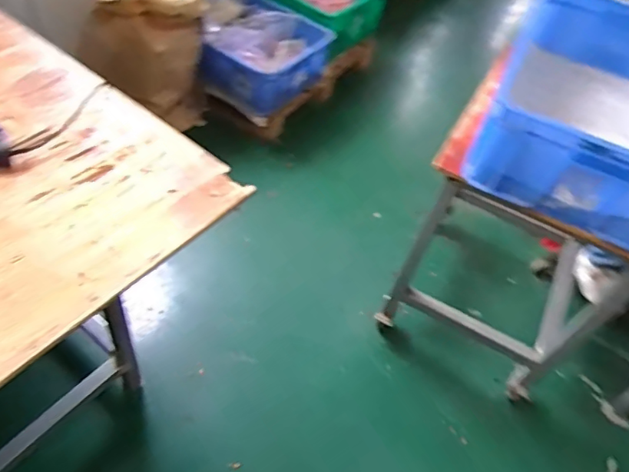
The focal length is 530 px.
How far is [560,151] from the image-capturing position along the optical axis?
953mm

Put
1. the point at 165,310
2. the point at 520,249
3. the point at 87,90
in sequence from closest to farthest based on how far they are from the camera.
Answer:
the point at 87,90 < the point at 165,310 < the point at 520,249

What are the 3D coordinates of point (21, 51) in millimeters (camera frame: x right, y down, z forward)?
(-617, -390, 1074)

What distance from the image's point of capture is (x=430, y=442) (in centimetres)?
164.6

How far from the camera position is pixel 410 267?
1.470m

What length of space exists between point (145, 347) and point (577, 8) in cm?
148.7

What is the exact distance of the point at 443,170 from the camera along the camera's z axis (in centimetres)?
111.6

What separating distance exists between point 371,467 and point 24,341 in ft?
4.063

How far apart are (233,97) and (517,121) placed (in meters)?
1.221

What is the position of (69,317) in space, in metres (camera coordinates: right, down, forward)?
(-0.349, 0.116, 0.730)

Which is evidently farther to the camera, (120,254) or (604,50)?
(604,50)

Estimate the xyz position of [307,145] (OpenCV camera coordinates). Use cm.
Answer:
(-3.0, -36.1, 211.6)

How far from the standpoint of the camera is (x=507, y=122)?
3.124ft

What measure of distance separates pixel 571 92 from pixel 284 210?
906 millimetres

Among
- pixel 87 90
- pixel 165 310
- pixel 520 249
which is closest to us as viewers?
pixel 87 90

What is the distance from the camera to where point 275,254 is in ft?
5.720

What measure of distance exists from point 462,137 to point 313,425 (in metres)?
0.973

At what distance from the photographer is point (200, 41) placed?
71.23 inches

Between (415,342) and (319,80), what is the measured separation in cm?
112.6

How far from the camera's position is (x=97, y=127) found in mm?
969

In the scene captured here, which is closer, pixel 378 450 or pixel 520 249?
pixel 378 450

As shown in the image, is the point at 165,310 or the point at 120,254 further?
the point at 165,310

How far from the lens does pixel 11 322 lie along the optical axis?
710 millimetres
